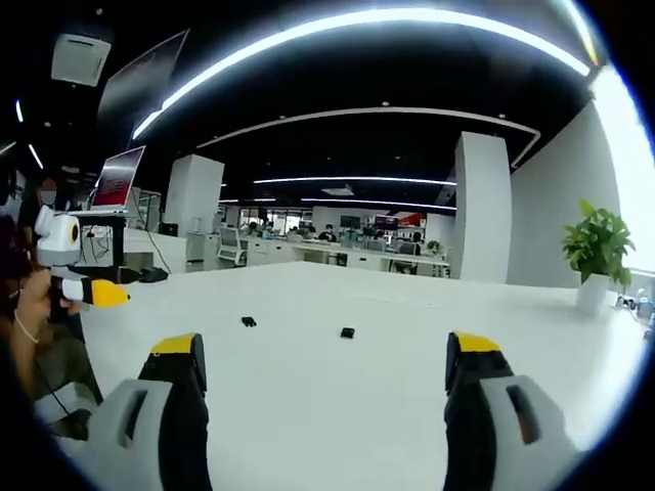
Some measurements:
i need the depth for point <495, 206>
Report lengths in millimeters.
roughly 2314 mm
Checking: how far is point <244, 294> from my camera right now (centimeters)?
roughly 50 cm
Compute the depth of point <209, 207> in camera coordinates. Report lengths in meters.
roughly 4.43 m
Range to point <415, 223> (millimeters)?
roughly 4966 mm
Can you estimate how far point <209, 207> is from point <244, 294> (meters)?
roughly 4.78 m
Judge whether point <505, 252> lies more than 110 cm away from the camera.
yes
